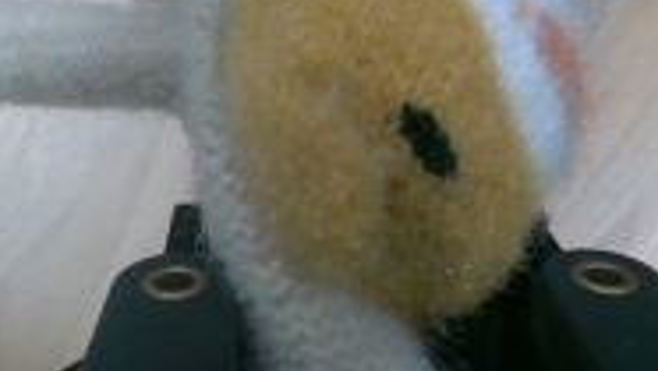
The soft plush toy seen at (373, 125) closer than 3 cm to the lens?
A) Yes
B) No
B
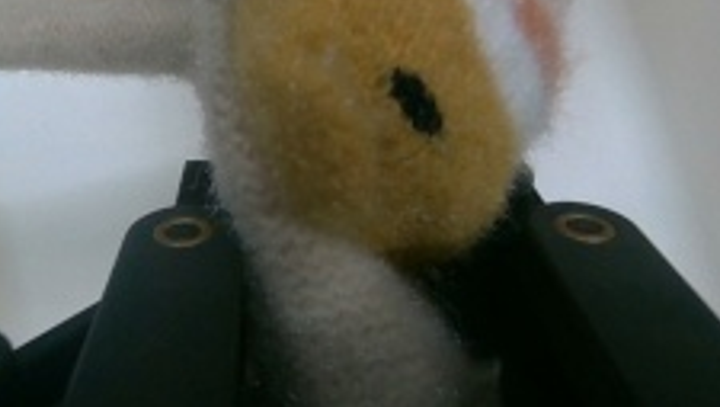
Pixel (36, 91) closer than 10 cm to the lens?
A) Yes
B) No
B
